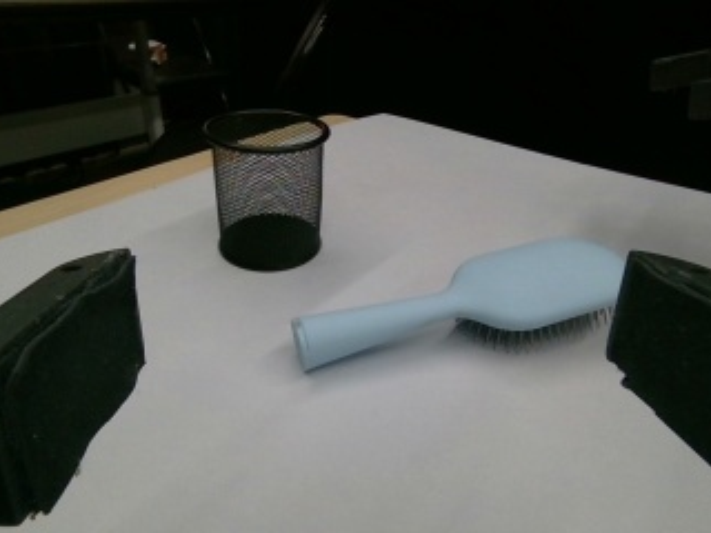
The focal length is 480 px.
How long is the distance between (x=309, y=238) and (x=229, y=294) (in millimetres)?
75

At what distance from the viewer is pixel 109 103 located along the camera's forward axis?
163.6cm

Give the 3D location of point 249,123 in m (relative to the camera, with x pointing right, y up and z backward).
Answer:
(-0.083, 0.113, -0.377)

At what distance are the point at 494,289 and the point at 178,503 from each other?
208 millimetres

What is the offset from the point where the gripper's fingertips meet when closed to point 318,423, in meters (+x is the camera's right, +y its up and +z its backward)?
(-0.026, -0.075, -0.140)

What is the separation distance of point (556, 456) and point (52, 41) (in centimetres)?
202.4

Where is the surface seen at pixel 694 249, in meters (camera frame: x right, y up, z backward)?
(0.301, 0.015, -0.433)

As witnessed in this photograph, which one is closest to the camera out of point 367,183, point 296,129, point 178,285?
point 178,285

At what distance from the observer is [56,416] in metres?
0.064

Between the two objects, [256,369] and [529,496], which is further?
[256,369]

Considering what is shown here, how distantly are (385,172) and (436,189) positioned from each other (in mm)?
66

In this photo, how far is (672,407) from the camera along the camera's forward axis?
0.270 feet

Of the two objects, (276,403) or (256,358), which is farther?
(256,358)

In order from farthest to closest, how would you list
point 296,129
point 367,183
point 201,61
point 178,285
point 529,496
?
point 201,61 > point 367,183 > point 296,129 > point 178,285 > point 529,496

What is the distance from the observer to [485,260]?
327 millimetres

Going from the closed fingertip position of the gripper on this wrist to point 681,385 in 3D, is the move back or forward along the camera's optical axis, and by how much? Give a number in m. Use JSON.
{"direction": "back", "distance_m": 0.033}

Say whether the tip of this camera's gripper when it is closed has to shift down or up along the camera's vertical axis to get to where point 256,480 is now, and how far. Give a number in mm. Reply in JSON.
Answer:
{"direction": "down", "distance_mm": 93}

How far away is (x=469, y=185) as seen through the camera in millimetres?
527

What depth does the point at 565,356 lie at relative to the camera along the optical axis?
1.007ft

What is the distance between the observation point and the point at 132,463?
8.91 inches

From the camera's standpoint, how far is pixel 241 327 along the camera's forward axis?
1.023 ft

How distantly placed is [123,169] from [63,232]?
1850mm

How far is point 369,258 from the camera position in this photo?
390 mm

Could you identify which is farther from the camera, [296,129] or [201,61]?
[201,61]

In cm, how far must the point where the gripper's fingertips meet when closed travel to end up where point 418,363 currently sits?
19.0

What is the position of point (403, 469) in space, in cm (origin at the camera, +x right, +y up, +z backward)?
(2.3, -9.8, -23.3)

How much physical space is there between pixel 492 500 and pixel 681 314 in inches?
6.88
